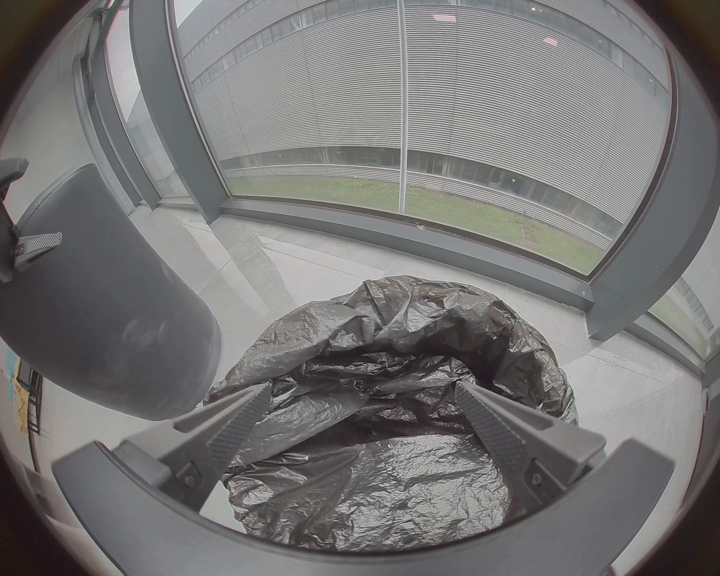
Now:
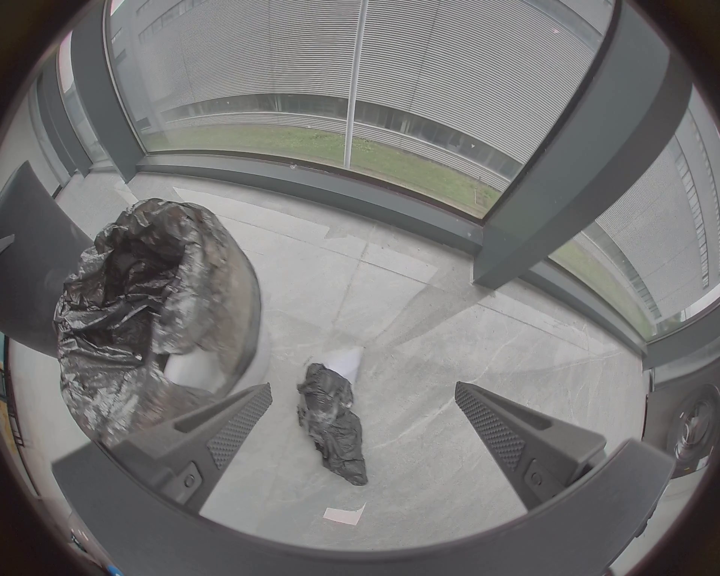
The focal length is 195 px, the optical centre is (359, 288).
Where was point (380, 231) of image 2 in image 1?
[511, 294]
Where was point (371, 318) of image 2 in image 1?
hidden
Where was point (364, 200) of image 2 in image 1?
[500, 266]
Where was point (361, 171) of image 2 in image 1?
[489, 236]
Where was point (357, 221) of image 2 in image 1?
[490, 285]
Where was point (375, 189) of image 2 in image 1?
[504, 254]
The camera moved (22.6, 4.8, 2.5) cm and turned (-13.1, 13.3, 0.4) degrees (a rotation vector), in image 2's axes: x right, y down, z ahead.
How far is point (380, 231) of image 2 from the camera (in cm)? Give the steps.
In image 1: (511, 294)
Lens distortion: too large to triangulate
Estimated depth ≈ 45.7 cm
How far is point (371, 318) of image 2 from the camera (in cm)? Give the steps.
In image 1: hidden, so can't triangulate
Estimated depth ≈ 36.6 cm
